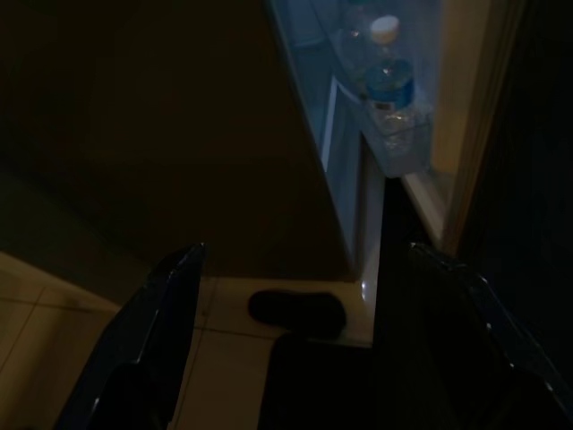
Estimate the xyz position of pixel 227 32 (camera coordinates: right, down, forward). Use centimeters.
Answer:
(-4.9, -14.2, 28.3)

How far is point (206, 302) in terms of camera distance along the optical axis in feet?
2.774

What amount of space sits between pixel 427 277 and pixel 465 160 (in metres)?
0.391

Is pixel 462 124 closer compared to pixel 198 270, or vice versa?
pixel 198 270

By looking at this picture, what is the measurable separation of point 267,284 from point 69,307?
1.827 feet

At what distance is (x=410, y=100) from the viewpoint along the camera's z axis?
0.433m

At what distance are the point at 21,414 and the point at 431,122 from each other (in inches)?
41.79

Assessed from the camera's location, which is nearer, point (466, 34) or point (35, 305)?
point (466, 34)

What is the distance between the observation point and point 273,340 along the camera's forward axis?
0.752 m

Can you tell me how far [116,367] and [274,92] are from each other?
0.303 meters

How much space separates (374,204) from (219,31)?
60.7 centimetres

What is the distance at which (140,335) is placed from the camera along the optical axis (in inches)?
2.69

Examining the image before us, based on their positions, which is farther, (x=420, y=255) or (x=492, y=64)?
(x=492, y=64)

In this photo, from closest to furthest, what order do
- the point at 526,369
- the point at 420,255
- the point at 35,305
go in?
the point at 526,369 → the point at 420,255 → the point at 35,305

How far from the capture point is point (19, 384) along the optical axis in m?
0.883

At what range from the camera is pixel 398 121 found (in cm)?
45.5

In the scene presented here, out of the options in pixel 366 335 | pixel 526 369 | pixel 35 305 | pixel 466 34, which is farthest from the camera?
pixel 35 305

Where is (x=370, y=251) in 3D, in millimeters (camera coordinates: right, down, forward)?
(169, 77, 781)

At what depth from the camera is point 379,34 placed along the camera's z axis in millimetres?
380

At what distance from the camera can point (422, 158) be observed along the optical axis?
50.0 centimetres

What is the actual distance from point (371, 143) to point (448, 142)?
11.0 centimetres

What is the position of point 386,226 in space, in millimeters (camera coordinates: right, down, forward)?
(207, 24, 795)

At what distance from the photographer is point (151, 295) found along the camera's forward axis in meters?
0.078
